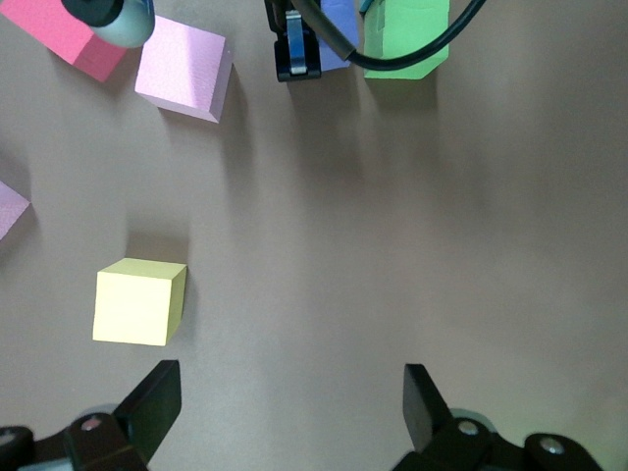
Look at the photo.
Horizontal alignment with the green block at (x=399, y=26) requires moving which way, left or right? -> right
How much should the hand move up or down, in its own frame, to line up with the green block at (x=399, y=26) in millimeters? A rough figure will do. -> up: 228
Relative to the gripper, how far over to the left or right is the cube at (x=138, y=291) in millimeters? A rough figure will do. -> left: 140
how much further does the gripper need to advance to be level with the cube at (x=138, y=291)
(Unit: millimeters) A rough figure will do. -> 155
